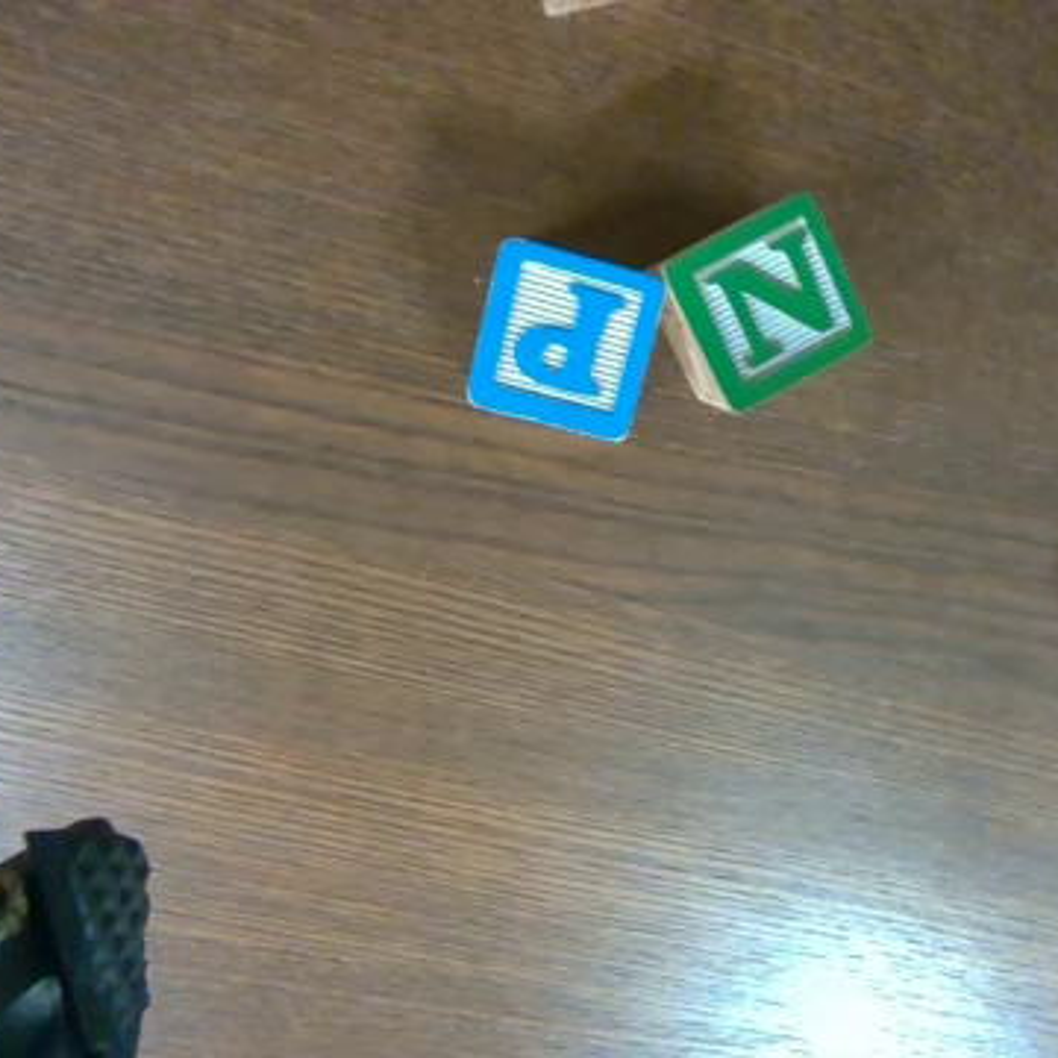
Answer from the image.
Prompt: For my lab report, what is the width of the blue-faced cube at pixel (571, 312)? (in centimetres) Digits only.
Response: 3.0

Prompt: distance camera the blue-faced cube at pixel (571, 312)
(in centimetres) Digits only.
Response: 16.9

